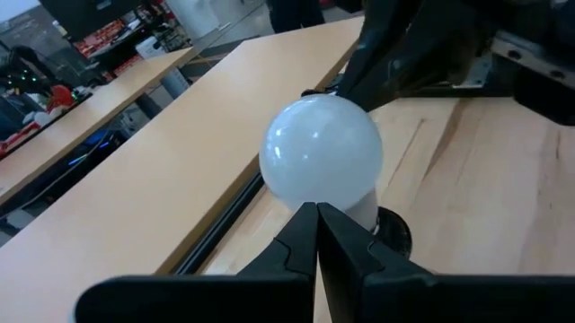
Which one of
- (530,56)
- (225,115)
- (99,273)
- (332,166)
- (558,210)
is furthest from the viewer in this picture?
(225,115)

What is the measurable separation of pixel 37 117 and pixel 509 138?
103.42 inches

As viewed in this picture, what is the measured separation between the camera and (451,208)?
0.395 metres

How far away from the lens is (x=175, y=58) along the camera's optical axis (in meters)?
1.756

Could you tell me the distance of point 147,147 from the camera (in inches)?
40.18

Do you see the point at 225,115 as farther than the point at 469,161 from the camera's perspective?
Yes

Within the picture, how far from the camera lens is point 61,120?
190.9 cm

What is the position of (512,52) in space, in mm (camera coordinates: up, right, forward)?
(56, 112, 144)

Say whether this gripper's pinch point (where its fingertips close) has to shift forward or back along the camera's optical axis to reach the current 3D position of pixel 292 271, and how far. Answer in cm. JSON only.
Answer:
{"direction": "back", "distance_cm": 5.2}

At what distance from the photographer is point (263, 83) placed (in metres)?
0.991

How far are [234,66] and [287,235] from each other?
1.304 m

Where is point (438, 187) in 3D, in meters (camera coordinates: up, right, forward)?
(-0.034, 0.219, 0.427)

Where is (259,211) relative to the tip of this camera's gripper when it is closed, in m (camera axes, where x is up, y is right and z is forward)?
(-0.071, -0.069, 0.443)

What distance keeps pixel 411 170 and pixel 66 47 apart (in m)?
3.696

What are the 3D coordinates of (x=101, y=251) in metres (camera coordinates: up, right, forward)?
(-0.204, -0.436, 0.667)

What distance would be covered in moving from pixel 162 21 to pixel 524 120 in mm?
2833

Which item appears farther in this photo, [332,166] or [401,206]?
[401,206]

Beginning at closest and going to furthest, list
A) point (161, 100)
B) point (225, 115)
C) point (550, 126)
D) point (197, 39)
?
point (550, 126)
point (225, 115)
point (161, 100)
point (197, 39)

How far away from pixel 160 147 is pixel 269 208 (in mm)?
597

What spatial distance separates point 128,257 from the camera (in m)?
0.610

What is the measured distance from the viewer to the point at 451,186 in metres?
0.420

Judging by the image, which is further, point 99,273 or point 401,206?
point 99,273

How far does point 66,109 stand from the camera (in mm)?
2062

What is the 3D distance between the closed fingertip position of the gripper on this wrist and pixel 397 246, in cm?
8.4

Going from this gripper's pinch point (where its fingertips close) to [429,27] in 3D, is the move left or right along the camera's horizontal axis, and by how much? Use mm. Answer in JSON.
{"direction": "right", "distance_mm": 58}

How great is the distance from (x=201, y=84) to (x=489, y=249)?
1.232 m

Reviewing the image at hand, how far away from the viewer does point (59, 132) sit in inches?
65.66
